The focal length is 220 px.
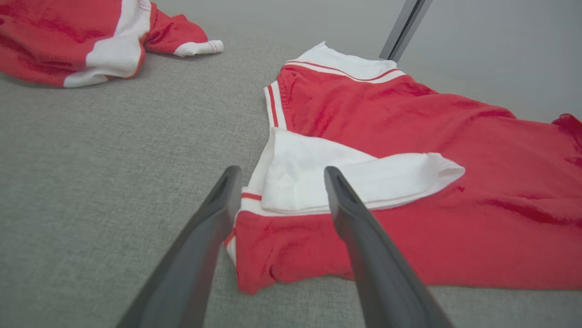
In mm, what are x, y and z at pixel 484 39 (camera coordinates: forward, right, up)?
(622, 559, 345)

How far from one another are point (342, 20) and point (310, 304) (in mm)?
709

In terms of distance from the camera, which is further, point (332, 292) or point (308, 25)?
point (308, 25)

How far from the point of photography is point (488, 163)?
0.712 ft

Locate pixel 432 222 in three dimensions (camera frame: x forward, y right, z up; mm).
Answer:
(162, 103, -48)

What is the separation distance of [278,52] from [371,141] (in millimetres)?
197

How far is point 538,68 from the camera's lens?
0.654 m

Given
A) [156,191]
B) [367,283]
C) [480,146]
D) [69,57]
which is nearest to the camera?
[367,283]

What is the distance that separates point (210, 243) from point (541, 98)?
3.486 feet

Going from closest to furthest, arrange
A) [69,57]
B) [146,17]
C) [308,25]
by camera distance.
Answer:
[69,57]
[146,17]
[308,25]

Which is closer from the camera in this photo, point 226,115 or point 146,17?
point 226,115

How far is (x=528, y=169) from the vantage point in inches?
8.73

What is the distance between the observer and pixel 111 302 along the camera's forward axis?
103mm

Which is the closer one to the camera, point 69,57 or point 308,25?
point 69,57

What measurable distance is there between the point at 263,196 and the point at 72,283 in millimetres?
106

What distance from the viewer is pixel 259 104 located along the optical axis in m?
0.217

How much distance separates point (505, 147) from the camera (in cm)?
23.9

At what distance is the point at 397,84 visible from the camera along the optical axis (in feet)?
0.892

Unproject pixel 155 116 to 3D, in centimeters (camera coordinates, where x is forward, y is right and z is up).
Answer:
(18.3, -11.4, 3.5)

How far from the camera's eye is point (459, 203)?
17.4 cm

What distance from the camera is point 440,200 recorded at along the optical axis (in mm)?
171

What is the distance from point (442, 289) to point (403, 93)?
0.217 metres

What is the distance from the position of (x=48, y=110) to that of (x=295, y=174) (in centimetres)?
20.6
